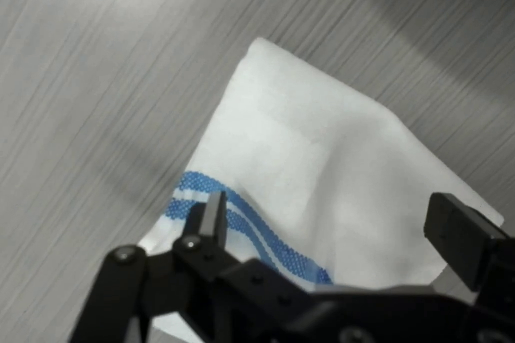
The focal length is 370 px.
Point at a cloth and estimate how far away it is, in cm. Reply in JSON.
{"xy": [328, 174], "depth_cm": 18.3}
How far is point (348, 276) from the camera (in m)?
0.197
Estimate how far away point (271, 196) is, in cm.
18.5
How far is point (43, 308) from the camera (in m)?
0.231
